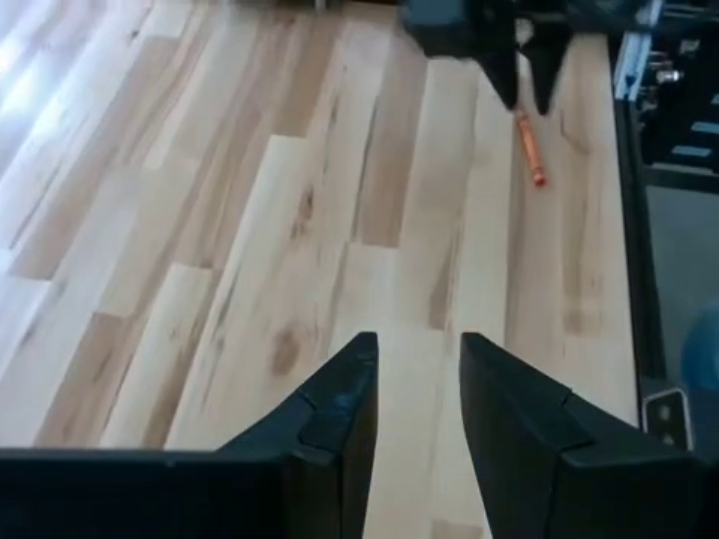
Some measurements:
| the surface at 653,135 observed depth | 61.5 cm |
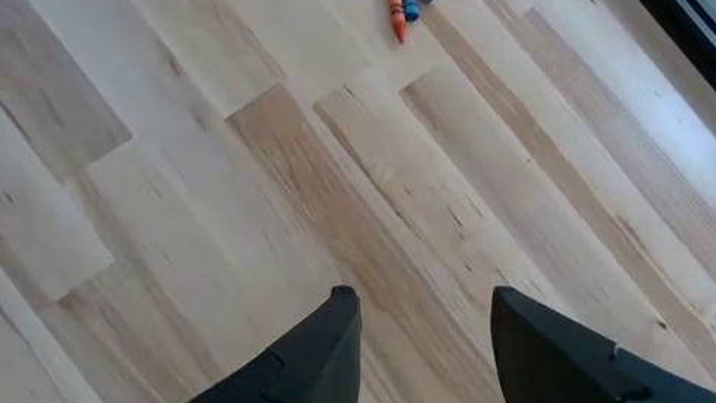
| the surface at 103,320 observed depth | 24.5 cm |
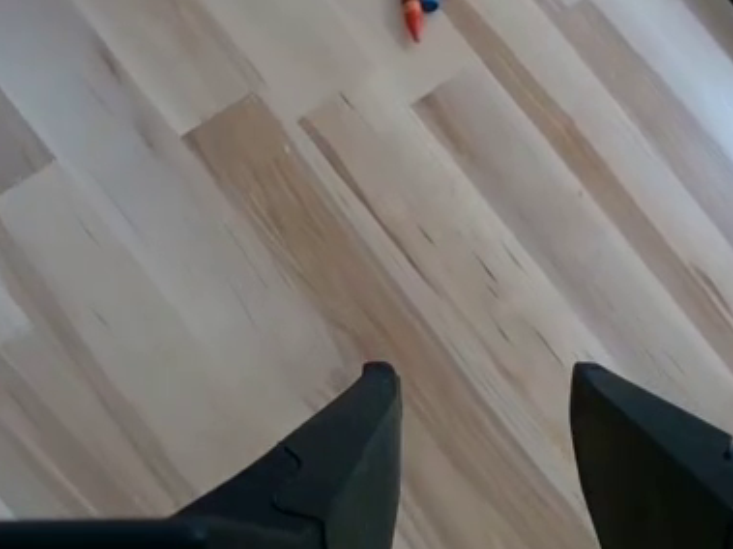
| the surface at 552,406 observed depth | 26.7 cm |
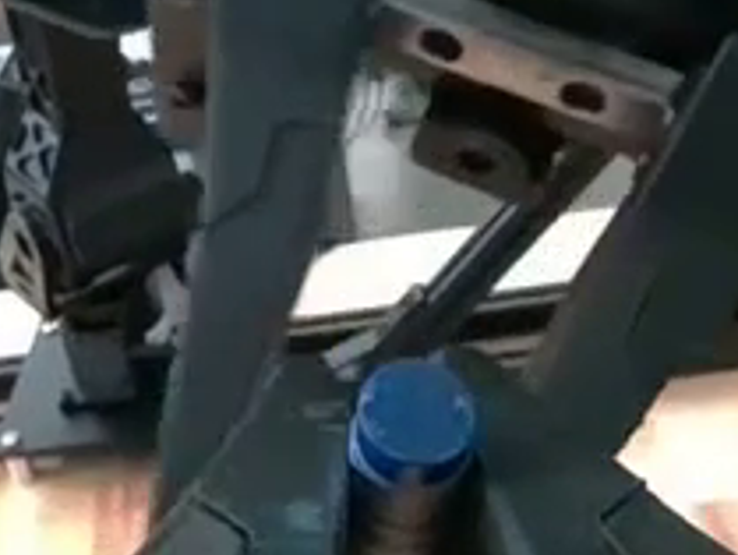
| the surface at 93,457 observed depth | 59.9 cm |
